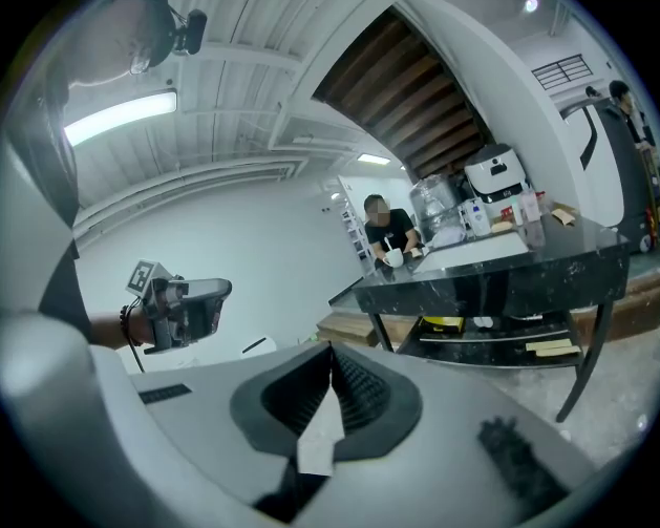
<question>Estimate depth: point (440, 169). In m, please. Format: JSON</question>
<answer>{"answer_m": 2.097}</answer>
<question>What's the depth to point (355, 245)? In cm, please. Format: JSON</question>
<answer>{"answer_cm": 307.6}</answer>
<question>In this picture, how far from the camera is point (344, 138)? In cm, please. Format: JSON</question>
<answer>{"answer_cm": 237.5}</answer>
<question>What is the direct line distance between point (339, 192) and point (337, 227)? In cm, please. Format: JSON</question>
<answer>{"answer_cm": 83.2}</answer>
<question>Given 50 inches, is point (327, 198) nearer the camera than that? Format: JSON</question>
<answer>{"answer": false}</answer>
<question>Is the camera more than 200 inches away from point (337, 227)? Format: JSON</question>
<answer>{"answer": false}</answer>
